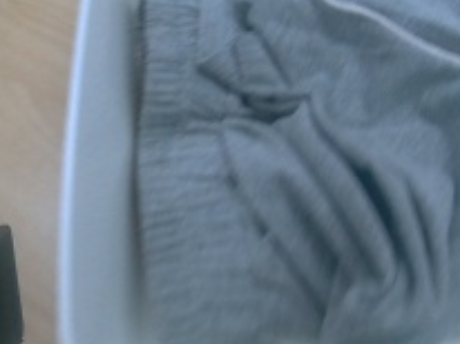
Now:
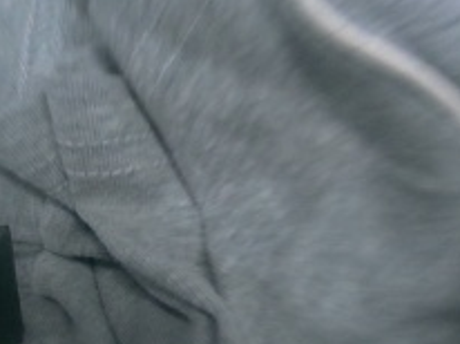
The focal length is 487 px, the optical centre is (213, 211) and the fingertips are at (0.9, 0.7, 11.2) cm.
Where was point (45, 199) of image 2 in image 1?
[229, 90]
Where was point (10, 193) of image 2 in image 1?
[215, 88]
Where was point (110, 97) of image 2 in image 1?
[258, 43]
